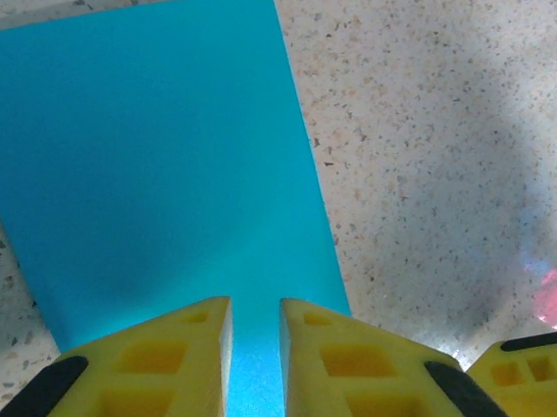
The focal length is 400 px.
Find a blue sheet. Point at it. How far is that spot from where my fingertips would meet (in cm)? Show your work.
Where the fingertips would meet: pixel (255, 319), depth ~ 9.3 cm
Blue sheet: pixel (135, 136), depth ~ 11.5 cm
Ahead = object depth - fingertip depth = 11.5 - 9.3 = 2.2 cm
Right of the fingertips ~ -3.4 cm
Down from the fingertips ~ -4.5 cm
Total distance = sqrt(ahead**2 + right**2 + down**2) = sqrt(2.2**2 + (-3.4)**2 + (-4.5)**2) = 6.1 cm
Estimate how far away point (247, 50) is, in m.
0.132
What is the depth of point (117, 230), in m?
0.114
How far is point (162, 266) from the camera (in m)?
0.121
